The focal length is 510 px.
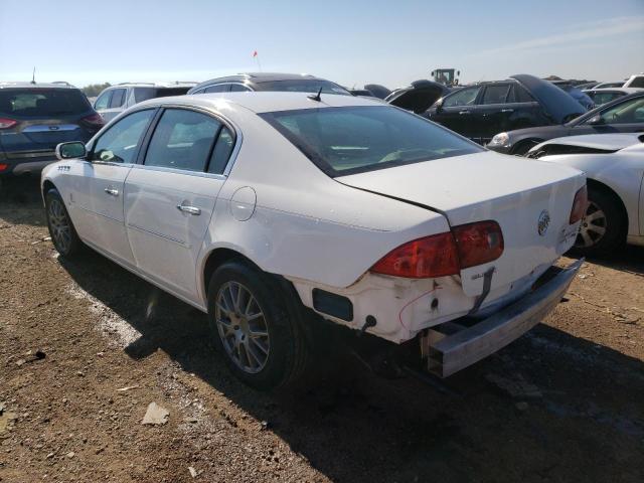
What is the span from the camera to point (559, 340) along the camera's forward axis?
3369 mm

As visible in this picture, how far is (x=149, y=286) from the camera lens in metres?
4.57

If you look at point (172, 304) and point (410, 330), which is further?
point (172, 304)

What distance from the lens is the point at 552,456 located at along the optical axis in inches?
92.0

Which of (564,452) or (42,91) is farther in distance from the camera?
(42,91)

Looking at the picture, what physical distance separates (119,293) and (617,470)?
3784 millimetres

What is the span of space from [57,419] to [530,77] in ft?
30.3

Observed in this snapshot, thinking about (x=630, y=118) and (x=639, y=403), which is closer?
(x=639, y=403)

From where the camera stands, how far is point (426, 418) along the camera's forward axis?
2633mm

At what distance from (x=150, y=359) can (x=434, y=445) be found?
188cm

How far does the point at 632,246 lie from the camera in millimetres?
5273

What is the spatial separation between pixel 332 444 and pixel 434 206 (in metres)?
1.26

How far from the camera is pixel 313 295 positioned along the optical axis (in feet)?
7.71

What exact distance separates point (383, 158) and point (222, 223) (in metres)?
0.93

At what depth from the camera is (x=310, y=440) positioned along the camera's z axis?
252 cm

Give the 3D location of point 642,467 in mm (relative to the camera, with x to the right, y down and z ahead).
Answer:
(1408, 992, 2250)

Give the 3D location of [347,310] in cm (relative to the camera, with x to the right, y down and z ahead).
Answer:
(11, 30, 221)

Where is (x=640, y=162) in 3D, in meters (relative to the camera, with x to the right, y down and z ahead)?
(2.76, -0.68, 4.43)

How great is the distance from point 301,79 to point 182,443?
22.2 ft

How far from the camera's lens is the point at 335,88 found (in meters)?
8.54

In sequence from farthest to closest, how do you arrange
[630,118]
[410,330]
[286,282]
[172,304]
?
[630,118]
[172,304]
[286,282]
[410,330]

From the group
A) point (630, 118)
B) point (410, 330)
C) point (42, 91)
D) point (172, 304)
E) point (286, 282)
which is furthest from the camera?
point (42, 91)

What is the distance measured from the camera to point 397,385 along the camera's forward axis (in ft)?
9.64
